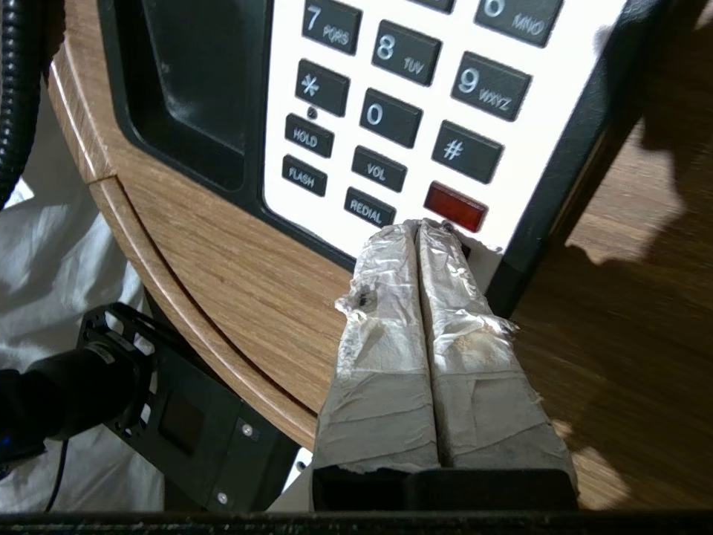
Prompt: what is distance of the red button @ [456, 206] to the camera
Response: It's about 4.3in away.

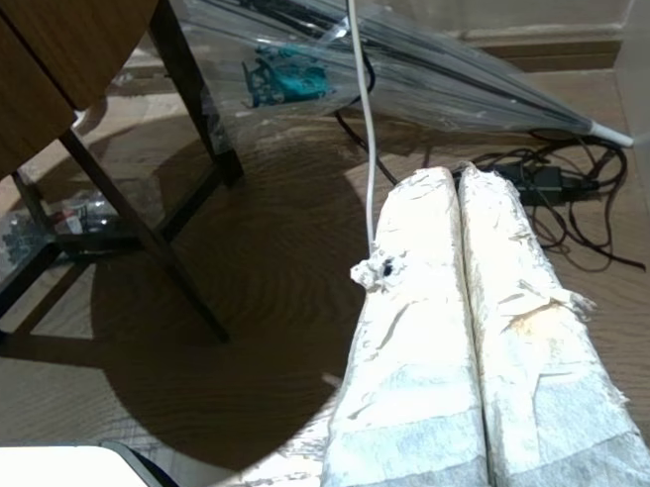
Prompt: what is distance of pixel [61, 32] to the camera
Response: It's about 13.7in away.

